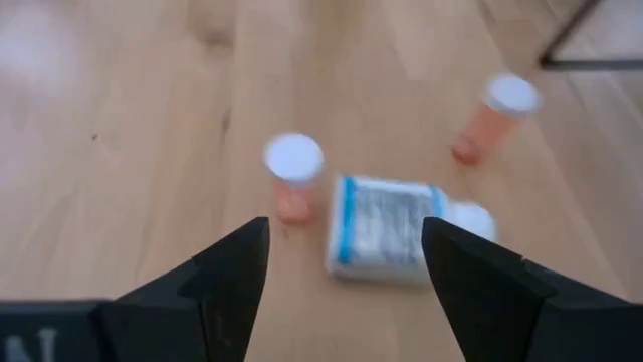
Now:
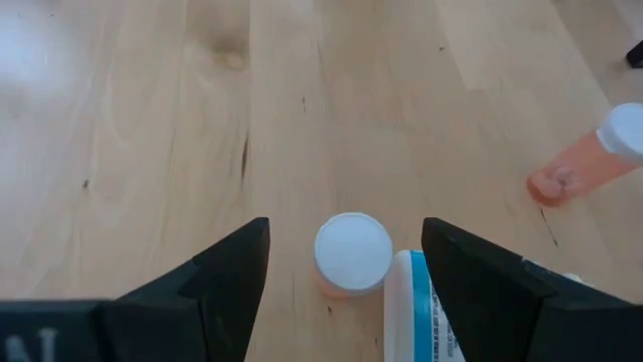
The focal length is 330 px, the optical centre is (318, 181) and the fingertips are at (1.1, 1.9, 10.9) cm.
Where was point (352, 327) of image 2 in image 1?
[302, 251]
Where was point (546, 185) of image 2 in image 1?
[462, 147]
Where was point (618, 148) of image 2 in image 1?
[500, 107]
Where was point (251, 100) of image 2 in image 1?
[234, 80]
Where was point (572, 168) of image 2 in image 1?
[477, 130]
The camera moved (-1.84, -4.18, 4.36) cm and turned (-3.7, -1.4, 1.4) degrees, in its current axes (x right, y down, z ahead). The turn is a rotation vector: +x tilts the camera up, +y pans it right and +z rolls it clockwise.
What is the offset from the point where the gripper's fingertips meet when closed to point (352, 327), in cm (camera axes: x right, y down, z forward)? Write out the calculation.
Same point in image 1: (302, 251)
Lens distortion: small
With the camera's turn undone = (302, 251) rotated by (3.7, 1.4, -1.4) degrees = (312, 229)
Shift in y = 229 - 327 = -98 px
Pixels from centre = 229 - 181 = 48 px
Depth = (focal length * move down - pixels from centre * move ahead) / shift = (330 * (-4.18) - 48 * 4.36) / (-98) = (-1379.4 - 209.28) / (-98) = -1588.68 / (-98) = 16.2 cm
Right of the camera = (x - centre x) * depth / focal length = (352 - 318) * 16.2 / 330 = 1.7 cm
Down from the camera = (y - centre y) * depth / focal length = (327 - 181) * 16.2 / 330 = 7.2 cm
Offset = (right, down, depth) - fingertips = (1.7, 7.2, 16.2) - (1.1, 1.9, 10.9) = (0.6, 5.3, 5.3) cm
Would closing now pinch that exact spot? no
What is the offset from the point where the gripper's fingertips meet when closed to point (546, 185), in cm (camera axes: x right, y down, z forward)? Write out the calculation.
Same point in image 1: (462, 147)
Lens distortion: small
With the camera's turn undone = (462, 147) rotated by (3.7, 1.4, -1.4) degrees = (472, 121)
Shift in x = 472 - 546 = -74 px
Pixels from centre = 472 - 318 = 154 px
Depth = (focal length * move right - pixels from centre * move ahead) / shift = (330 * (-1.84) - 154 * 4.36) / (-74) = (-607.2 - 671.44) / (-74) = -1278.64 / (-74) = 17.3 cm
Right of the camera = (x - centre x) * depth / focal length = (546 - 318) * 17.3 / 330 = 12.0 cm
Down from the camera = (y - centre y) * depth / focal length = (185 - 181) * 17.3 / 330 = 0.2 cm
Offset = (right, down, depth) - fingertips = (12.0, 0.2, 17.3) - (1.1, 1.9, 10.9) = (10.9, -1.7, 6.4) cm
Would closing now pinch that exact spot? no
